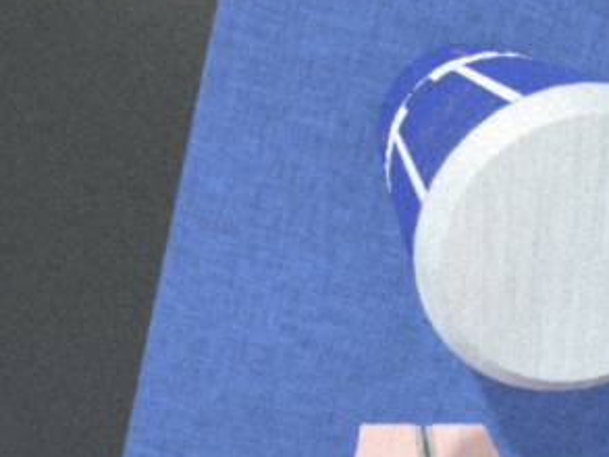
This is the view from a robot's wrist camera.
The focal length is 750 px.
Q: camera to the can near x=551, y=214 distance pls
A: 118 mm.
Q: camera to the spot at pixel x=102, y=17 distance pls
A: 1066 mm.
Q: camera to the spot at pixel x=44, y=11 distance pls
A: 1067 mm.
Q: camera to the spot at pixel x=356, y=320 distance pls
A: 268 mm.
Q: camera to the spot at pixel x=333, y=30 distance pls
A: 242 mm.
